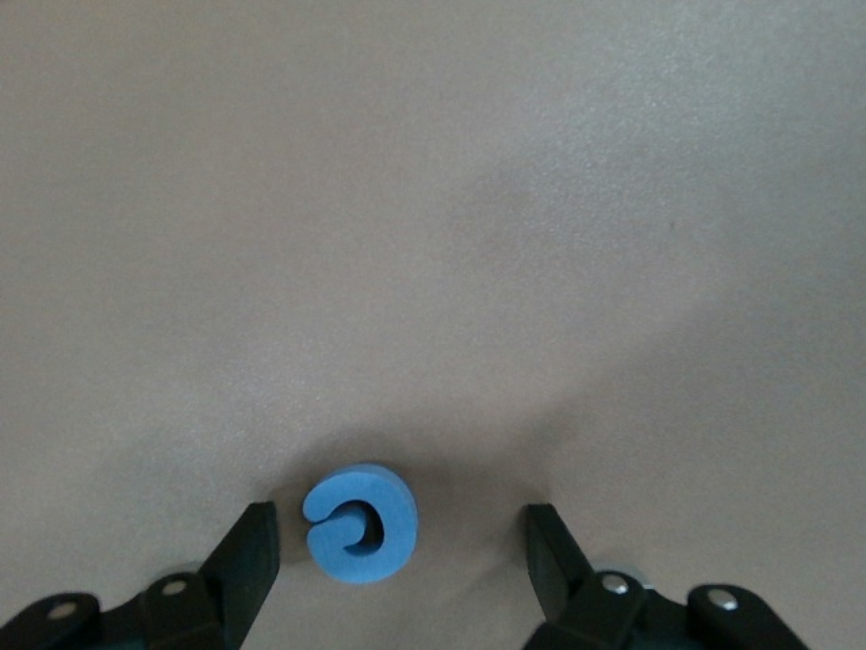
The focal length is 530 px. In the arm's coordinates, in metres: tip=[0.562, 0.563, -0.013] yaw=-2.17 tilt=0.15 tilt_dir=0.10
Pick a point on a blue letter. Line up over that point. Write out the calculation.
Blue letter: pixel (360, 524)
Spot straight below the gripper: (401, 517)
Gap right in the image: about -0.008 m
Gap up in the image: about 0.006 m
Image right, in the arm's axes = (cos(yaw), sin(yaw)) = (cos(-2.17), sin(-2.17)) = (-0.564, -0.826)
Image up, in the arm's axes = (-sin(yaw), cos(yaw)) = (0.826, -0.564)
Move = gap right * image right + gap up * image up = -0.008 * (-0.564, -0.826) + 0.006 * (0.826, -0.564) = (0.009, 0.003) m
Target = tip + move = (0.562, 0.563) + (0.009, 0.003) = (0.571, 0.566) m
Distance to move = sqrt(0.009^2 + 0.003^2) = 0.009 m
Lined up to begin with (within 0.02 m)? 0.009 < 0.02, so yes
